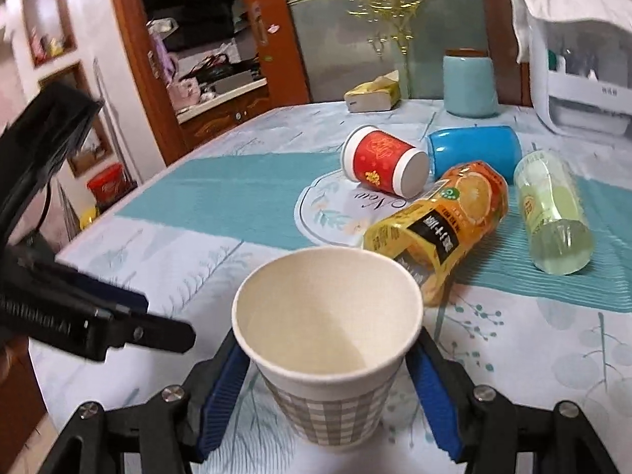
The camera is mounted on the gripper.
Operator: Please say whether the red paper cup at (375,159) appears left or right of the smooth blue cup at (471,95) in the photo.
A) right
B) left
Robot: B)
Operator: Taking the smooth blue cup at (471,95) as the starting point, is the checkered cup at (327,321) up or down in the frame?
A) down
B) up
Robot: A)
Operator: The checkered cup at (327,321) is fixed in place. Closer to the camera or farther from it: which way does the red paper cup at (375,159) have to go to reach it?
A) farther
B) closer
Robot: B)
